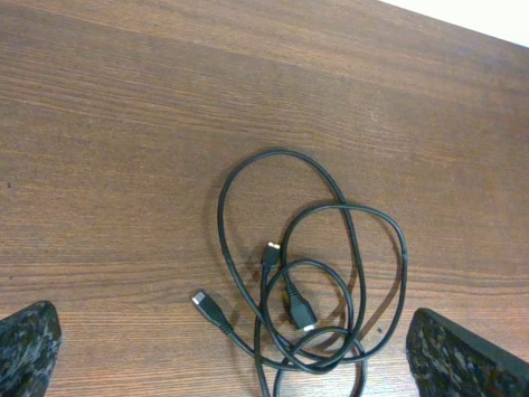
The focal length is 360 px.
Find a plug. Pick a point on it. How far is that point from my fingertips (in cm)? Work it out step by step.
Where the fingertips would meet: at (237, 324), depth ≈ 9.5 cm
Plug: at (301, 309), depth ≈ 34.8 cm
Forward = object depth - fingertip depth = 34.8 - 9.5 = 25.3 cm
Right of the fingertips ≈ 5.8 cm
Down from the fingertips ≈ 7.4 cm
Total distance = √(forward² + right² + down²) = √(25.3² + 5.8² + 7.4²) = 27.0 cm
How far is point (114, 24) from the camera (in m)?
0.38
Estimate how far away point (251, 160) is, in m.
0.39
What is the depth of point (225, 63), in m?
0.41
